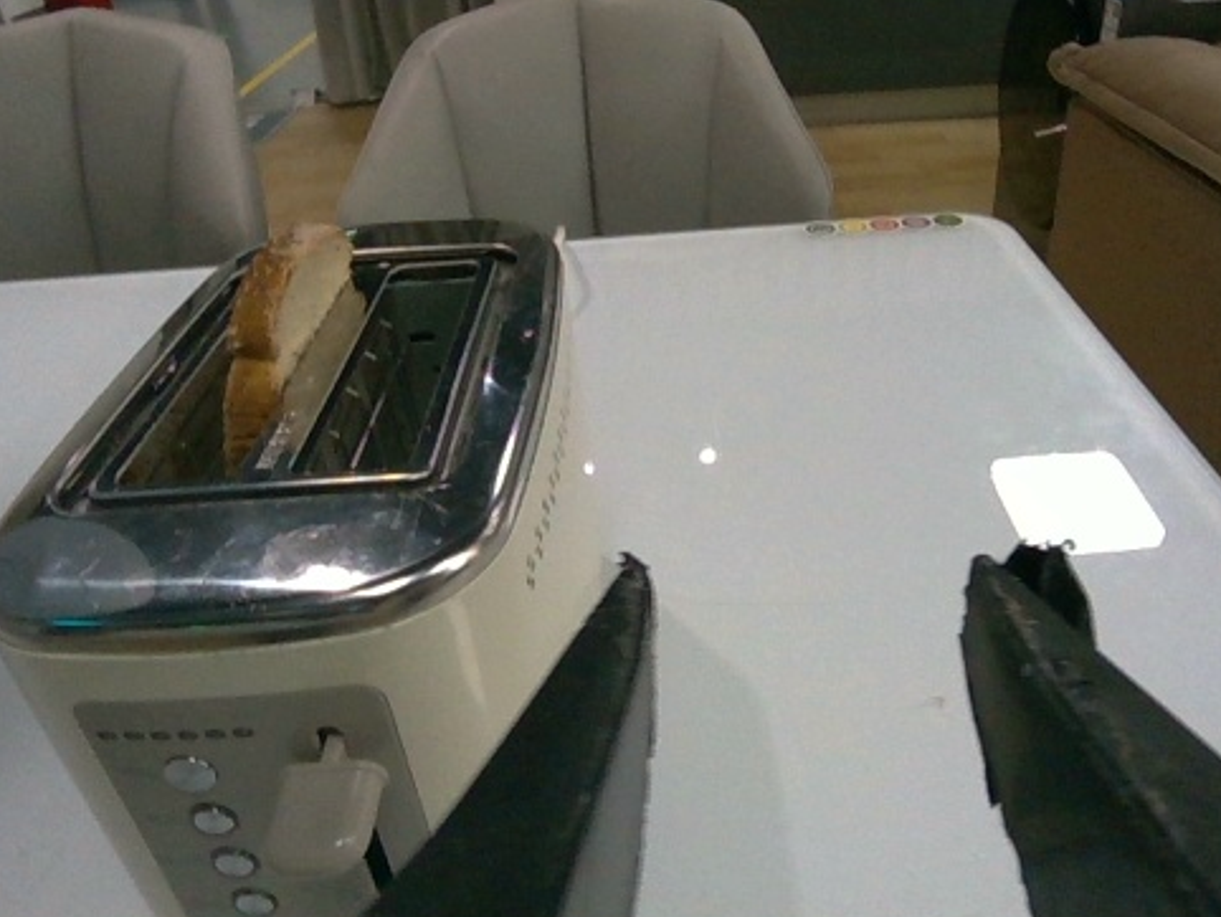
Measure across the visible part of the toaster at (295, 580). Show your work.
Actual span ≈ 24.3 cm
Endpoints: (96, 813), (564, 267)
Apparent span = sqrt((564 - 96)^2 + (813 - 267)^2) = 719 px
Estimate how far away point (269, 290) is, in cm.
33.5
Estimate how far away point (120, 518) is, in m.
0.280
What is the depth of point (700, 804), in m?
0.413
